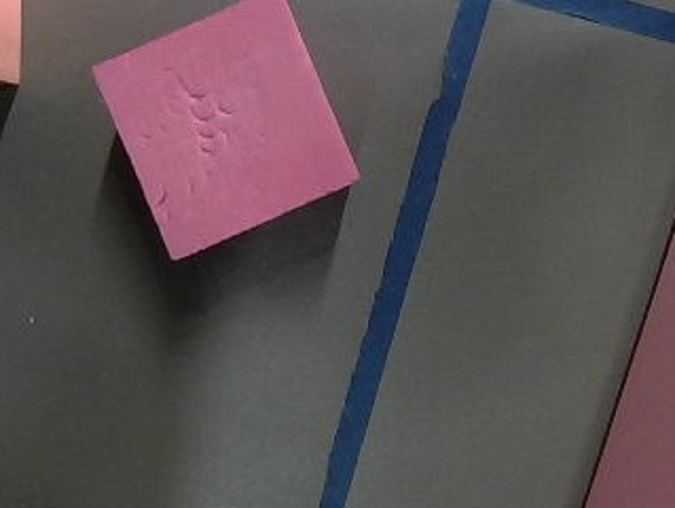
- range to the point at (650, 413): 31.3 centimeters
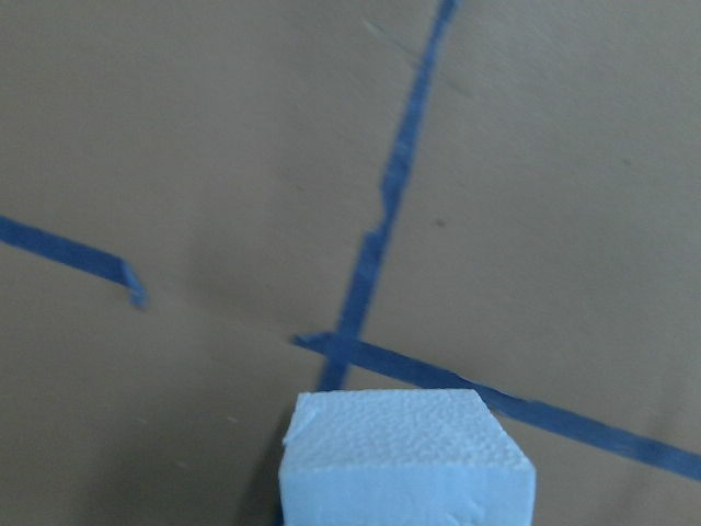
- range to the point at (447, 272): 17.9 centimeters
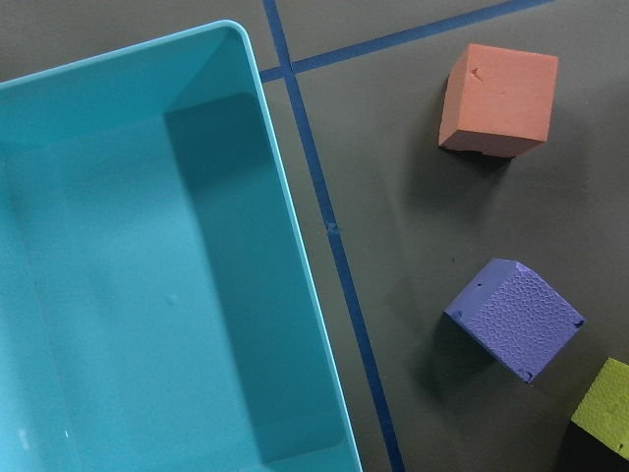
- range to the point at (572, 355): 37.6 centimeters
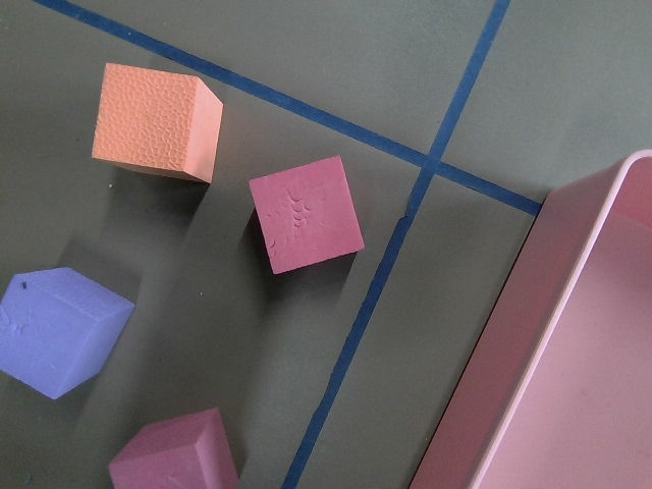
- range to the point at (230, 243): 35.3 centimeters
